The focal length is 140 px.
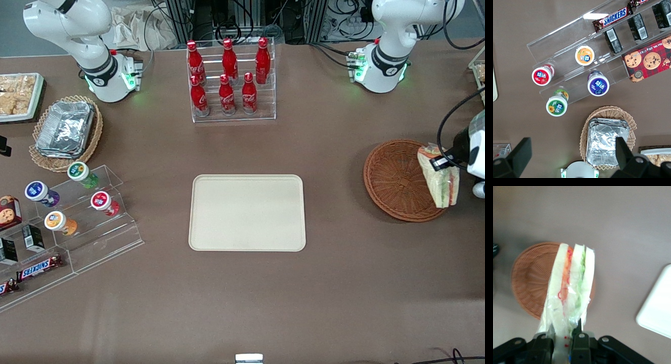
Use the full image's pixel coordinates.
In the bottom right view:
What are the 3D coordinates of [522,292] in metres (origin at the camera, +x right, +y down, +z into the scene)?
(-0.224, 0.065, 0.543)

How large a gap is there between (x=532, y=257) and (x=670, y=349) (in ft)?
2.156

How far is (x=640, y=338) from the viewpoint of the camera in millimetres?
579

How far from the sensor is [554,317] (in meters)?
0.128

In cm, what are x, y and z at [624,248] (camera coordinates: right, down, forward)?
(14.8, -9.5, 50.4)

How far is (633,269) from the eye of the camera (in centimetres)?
51.8

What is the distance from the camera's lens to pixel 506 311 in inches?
23.84

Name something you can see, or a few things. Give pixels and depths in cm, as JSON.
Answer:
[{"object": "sandwich", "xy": [570, 293], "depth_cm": 13.8}, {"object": "basket", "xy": [532, 282], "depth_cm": 55.4}]

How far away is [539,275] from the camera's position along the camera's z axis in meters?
0.546

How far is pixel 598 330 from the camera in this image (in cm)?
58.9

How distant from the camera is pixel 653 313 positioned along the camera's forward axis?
54.8 cm

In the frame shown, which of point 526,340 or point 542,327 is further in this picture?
point 526,340

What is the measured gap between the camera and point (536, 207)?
19.65 inches

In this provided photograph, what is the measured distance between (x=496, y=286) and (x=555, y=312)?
55.3 centimetres

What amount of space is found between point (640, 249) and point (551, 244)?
306 mm

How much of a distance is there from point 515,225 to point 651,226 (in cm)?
47.4

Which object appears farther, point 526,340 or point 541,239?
point 526,340

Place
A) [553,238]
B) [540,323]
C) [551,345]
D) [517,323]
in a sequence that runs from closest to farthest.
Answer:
1. [551,345]
2. [540,323]
3. [553,238]
4. [517,323]
